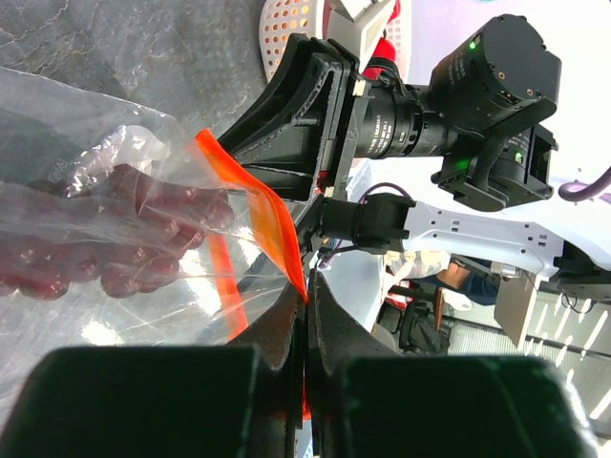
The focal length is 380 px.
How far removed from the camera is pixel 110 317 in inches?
11.64

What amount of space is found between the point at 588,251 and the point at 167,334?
1.421 ft

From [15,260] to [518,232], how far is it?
1.689 feet

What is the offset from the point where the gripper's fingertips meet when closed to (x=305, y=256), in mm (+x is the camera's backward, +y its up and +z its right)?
(-429, -20, -8)

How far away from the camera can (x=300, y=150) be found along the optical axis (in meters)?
0.26

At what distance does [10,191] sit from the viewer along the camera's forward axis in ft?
0.77

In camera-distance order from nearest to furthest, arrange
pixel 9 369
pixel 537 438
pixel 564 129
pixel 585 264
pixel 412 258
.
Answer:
pixel 537 438 < pixel 9 369 < pixel 585 264 < pixel 564 129 < pixel 412 258

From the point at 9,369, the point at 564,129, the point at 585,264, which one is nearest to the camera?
the point at 9,369

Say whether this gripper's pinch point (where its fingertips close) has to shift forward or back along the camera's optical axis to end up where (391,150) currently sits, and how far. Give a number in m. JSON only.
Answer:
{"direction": "forward", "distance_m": 0.133}

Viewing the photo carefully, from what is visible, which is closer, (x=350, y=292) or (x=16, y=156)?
(x=16, y=156)

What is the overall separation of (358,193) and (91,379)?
0.76m

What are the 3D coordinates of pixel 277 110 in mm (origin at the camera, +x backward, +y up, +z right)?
(-266, 86, -24)

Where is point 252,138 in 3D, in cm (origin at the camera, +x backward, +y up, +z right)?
(-25.3, 6.2, -4.0)

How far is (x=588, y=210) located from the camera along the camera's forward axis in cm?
33.5

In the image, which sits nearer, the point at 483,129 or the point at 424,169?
the point at 483,129

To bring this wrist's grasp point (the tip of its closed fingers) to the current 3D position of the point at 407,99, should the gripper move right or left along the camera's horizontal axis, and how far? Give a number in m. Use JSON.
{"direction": "right", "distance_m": 0.072}

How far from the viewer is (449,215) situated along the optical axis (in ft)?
1.69

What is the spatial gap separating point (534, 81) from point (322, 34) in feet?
0.64

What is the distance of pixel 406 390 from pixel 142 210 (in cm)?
30.8

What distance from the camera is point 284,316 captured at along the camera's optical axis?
9.6 cm

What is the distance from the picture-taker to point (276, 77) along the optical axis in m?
0.27

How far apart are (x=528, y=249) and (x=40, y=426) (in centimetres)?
52.7

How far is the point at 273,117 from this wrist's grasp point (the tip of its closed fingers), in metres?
0.15

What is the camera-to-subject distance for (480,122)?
263 millimetres

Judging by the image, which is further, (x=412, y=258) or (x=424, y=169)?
(x=412, y=258)

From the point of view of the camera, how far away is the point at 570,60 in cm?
60.1

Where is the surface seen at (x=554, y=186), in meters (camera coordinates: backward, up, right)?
(-0.320, 0.038, 0.210)
